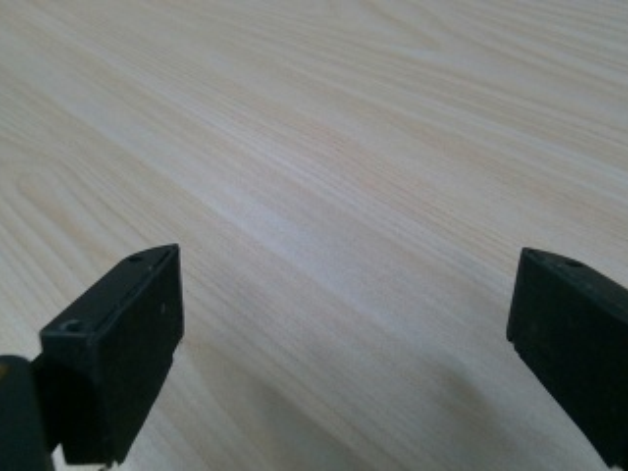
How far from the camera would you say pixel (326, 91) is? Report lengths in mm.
Around 187 millimetres
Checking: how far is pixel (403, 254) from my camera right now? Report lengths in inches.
Around 6 inches
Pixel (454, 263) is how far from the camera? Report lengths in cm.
Around 14 centimetres
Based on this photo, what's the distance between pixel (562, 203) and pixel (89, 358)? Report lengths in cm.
Around 15 centimetres
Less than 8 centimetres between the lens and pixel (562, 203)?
Nope
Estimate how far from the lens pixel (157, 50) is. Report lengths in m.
Around 0.21 metres
